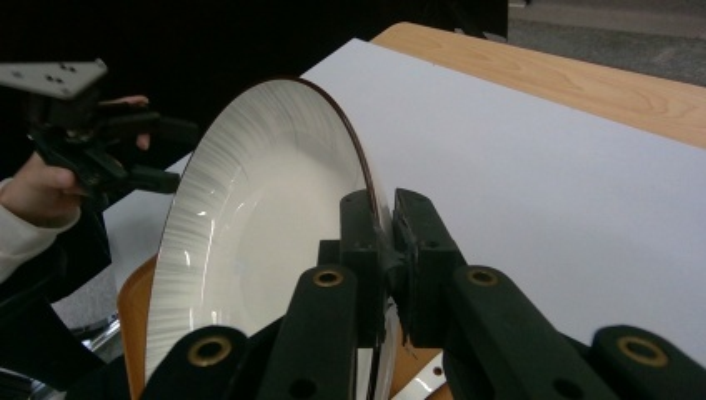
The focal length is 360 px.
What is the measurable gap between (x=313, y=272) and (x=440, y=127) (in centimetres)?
37.0

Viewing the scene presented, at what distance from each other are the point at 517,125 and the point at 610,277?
0.589 ft

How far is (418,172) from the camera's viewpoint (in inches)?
15.00

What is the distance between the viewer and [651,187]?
0.936 ft

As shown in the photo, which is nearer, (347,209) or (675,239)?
(347,209)

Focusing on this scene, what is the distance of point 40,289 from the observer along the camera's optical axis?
0.45m

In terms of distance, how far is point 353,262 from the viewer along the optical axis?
3.00 inches

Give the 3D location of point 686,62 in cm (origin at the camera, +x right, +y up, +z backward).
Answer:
(108.0, 44.2, -116.4)

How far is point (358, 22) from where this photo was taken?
1.25 meters

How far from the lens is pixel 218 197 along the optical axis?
0.23m

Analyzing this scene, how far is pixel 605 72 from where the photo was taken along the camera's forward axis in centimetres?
40.9

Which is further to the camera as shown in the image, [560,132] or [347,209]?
[560,132]

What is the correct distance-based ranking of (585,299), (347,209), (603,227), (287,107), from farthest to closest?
(603,227) > (585,299) > (287,107) > (347,209)

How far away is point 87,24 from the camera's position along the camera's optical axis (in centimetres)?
78.0

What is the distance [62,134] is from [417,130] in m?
0.35

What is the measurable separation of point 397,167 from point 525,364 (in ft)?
1.16

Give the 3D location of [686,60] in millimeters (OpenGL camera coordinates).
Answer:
(1083, 449, -1167)
